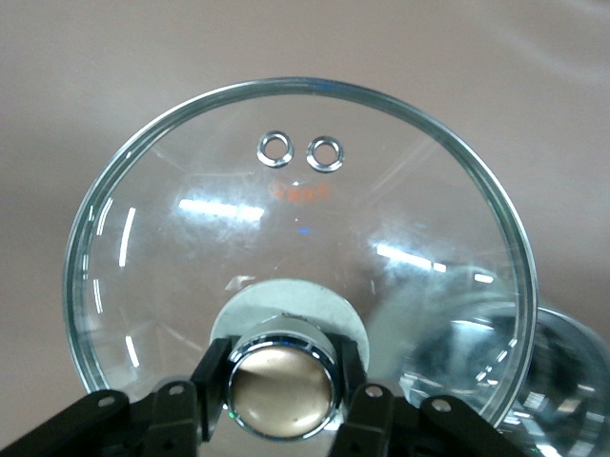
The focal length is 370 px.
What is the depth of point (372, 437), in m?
0.087
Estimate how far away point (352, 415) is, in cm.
9.9
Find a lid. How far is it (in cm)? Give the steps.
Pixel: (327, 185)
Endpoints: (72, 229), (531, 259)
Size in pixels = sqrt((531 - 72)^2 + (259 - 229)^2) = 460 px
Real size: about 22.3 cm
Depth = focal length * real size / size in pixels = 370 * 22.3 / 460 = 17.9 cm
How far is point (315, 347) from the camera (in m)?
0.134
